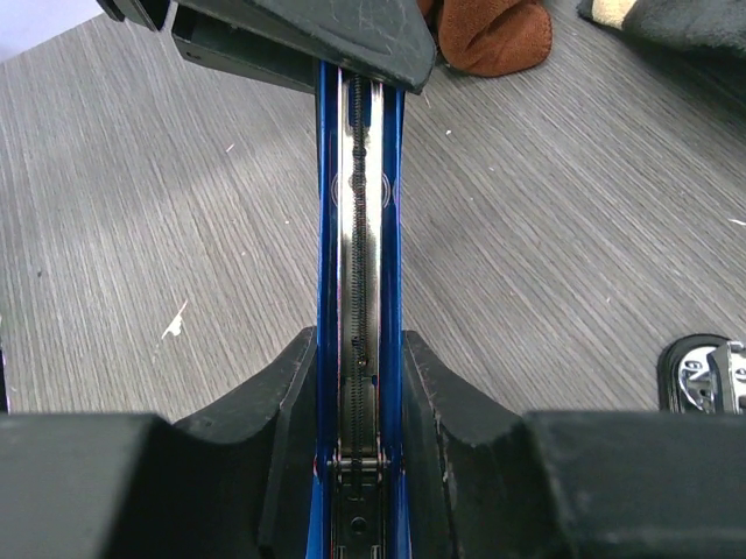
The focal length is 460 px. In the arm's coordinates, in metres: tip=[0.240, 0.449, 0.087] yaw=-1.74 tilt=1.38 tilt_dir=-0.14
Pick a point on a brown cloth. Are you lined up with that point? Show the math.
Brown cloth: pixel (487, 37)
Where the gripper would land if lowered straight down: (360, 339)
Error right in the picture ~ 0.066 m
Error up in the picture ~ 0.188 m
Picture right, in the arm's axes = (cos(yaw), sin(yaw)) = (cos(-1.74), sin(-1.74)) = (-0.168, -0.986)
Picture up, in the arm's axes = (-sin(yaw), cos(yaw)) = (0.986, -0.168)
Move = error right * picture right + error up * picture up = 0.066 * (-0.168, -0.986) + 0.188 * (0.986, -0.168) = (0.174, -0.097) m
Target = tip + move = (0.240, 0.449) + (0.174, -0.097) = (0.414, 0.352) m
Distance to move = sqrt(0.174**2 + (-0.097)**2) = 0.199 m
Lined up (within 0.02 m)? 0.199 >= 0.02, so no
